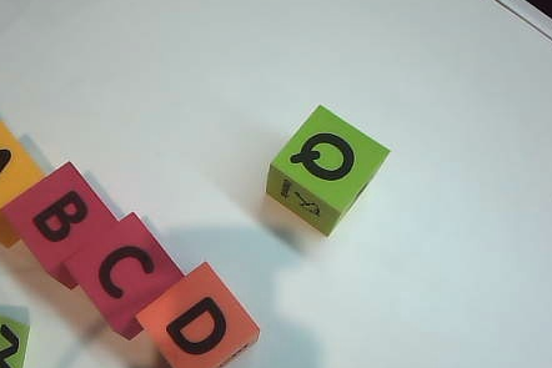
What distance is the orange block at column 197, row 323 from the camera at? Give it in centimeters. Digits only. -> 31.5
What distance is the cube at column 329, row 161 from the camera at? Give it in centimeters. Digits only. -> 33.8
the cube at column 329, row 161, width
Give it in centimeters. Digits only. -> 5.2
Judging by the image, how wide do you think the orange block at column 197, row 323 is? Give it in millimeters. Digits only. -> 50
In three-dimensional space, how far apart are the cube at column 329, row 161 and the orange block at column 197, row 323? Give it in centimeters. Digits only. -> 12.4
